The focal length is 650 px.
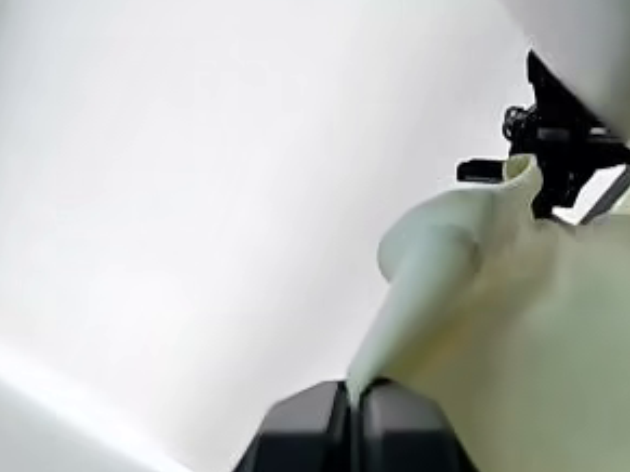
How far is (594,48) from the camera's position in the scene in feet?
0.408

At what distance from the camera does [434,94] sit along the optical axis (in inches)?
36.20

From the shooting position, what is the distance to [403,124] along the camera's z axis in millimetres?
935

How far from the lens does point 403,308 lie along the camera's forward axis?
0.104 meters

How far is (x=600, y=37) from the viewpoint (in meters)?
0.121

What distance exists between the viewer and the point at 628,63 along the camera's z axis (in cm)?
11.9
